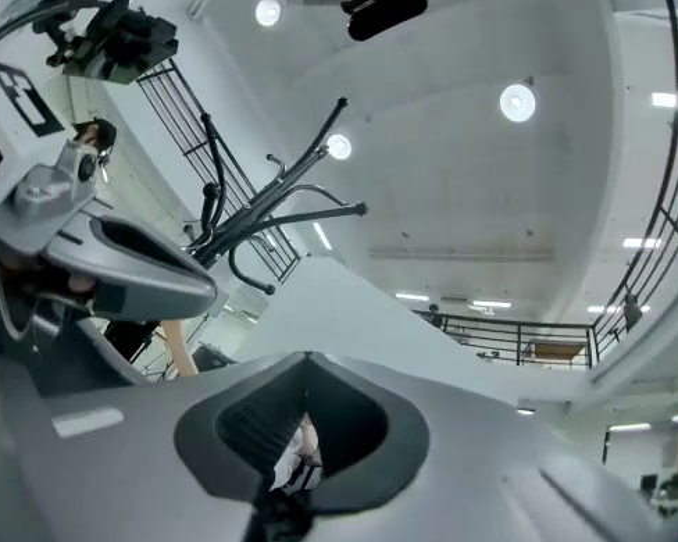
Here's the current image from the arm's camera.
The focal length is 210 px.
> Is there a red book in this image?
No.
